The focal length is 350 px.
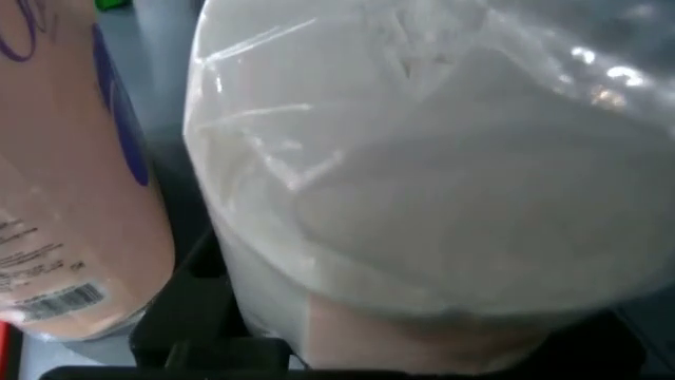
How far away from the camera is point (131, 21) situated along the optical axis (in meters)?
0.36

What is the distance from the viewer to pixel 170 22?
1.223ft

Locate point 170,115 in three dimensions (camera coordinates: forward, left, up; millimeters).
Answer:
(290, 140, 62)

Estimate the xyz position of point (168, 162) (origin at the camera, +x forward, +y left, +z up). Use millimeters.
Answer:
(259, 126, 21)

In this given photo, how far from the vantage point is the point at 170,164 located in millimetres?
258

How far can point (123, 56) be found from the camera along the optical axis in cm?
32.7

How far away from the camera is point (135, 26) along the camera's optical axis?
14.14 inches

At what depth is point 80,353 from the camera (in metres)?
0.17

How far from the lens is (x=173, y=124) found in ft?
0.93

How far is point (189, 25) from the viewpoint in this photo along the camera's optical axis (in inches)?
14.68

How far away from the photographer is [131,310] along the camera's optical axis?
0.17 metres

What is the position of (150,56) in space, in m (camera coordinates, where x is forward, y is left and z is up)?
(0.333, 0.180, 0.129)

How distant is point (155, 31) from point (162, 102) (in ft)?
0.38
